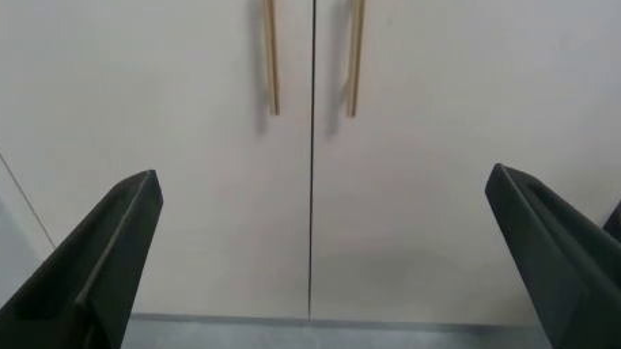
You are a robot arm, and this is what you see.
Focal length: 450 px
Input: Distance of the cupboard doors at pixel x=473, y=156 from the lens?
Output: About 529 millimeters
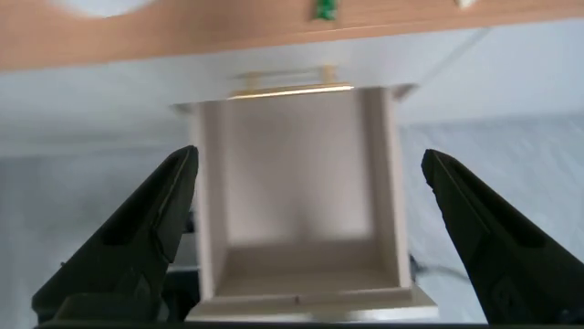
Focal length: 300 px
Input: Distance of the surface at x=17, y=136 from the lens?
Output: About 623 millimeters
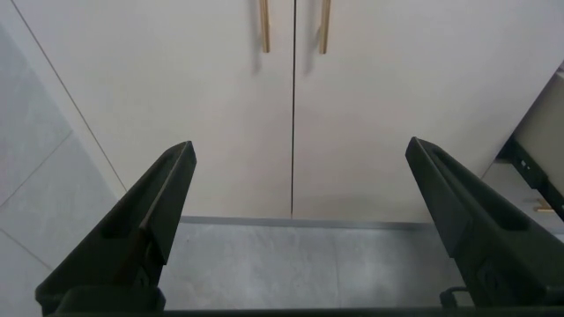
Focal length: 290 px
Input: Distance of the cabinet doors at pixel x=292, y=89 from the lens?
Output: About 462 millimeters
